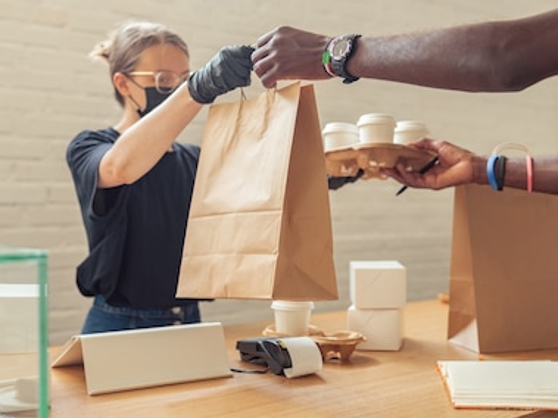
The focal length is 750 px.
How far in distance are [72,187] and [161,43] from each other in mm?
1186

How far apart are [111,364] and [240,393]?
22 centimetres

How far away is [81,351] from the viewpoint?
4.53ft

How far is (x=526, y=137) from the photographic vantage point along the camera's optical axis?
4.60 metres

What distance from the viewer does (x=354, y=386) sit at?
51.4 inches

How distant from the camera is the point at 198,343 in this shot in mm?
1374

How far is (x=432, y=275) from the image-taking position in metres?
4.15

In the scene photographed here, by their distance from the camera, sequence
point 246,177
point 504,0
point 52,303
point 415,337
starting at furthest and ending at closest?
point 504,0 > point 52,303 > point 415,337 > point 246,177

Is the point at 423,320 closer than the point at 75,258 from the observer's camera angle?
Yes

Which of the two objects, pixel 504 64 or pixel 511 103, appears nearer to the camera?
pixel 504 64

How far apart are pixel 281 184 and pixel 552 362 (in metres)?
0.62

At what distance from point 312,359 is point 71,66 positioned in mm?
2034

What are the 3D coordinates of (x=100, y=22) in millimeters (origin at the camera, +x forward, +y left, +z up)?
(3058, 713, 748)

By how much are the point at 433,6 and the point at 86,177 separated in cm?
281

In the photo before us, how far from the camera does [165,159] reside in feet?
6.81

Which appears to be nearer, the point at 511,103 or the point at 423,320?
the point at 423,320

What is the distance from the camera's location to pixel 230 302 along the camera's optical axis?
3400 millimetres

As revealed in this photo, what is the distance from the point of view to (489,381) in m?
1.25

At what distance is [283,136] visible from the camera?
1240mm

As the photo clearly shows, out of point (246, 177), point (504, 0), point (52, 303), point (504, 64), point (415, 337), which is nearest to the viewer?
point (504, 64)

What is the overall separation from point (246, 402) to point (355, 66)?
57cm

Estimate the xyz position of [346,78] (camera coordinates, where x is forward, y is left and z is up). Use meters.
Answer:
(1.25, -0.11, 0.22)

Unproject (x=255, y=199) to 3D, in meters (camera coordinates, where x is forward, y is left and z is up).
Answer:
(1.25, 0.04, 0.02)
